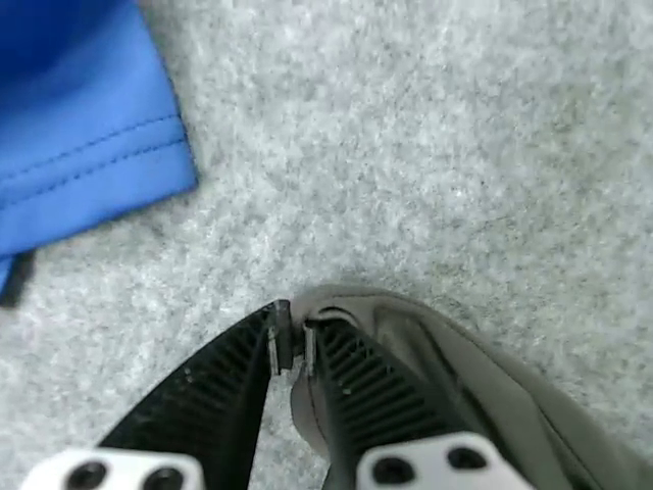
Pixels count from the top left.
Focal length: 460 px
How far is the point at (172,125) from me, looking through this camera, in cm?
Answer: Looks like 12.7 cm.
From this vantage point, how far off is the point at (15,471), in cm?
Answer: Roughly 14.2 cm.
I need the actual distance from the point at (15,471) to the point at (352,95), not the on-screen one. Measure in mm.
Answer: That's roughly 152 mm.
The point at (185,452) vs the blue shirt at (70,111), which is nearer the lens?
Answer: The point at (185,452) is the nearer one.
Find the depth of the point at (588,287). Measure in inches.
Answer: 5.4 in from the camera.
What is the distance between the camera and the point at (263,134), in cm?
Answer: Looks like 13.2 cm.
